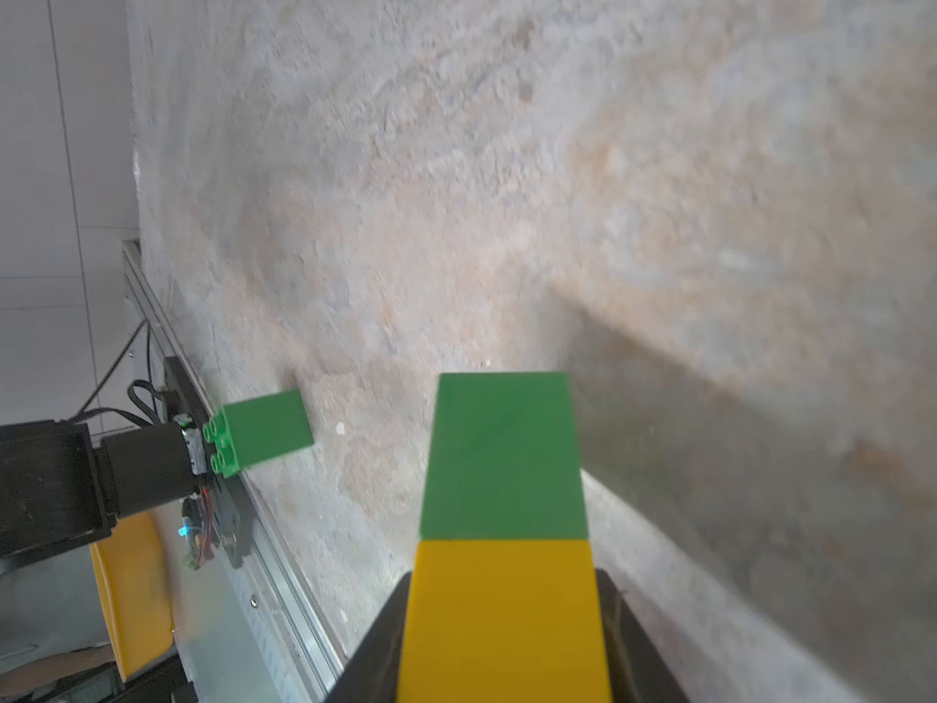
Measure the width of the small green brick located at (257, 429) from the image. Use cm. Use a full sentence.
The true width of the small green brick located at (257, 429) is 3.1 centimetres.

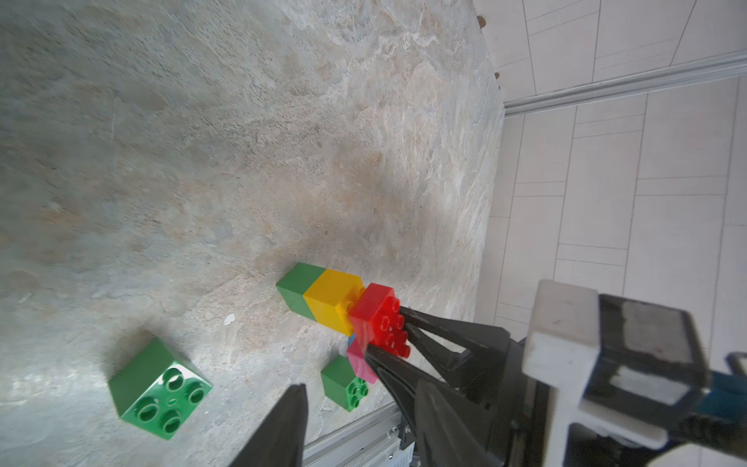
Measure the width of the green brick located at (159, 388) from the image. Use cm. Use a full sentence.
The true width of the green brick located at (159, 388) is 4.5 centimetres.

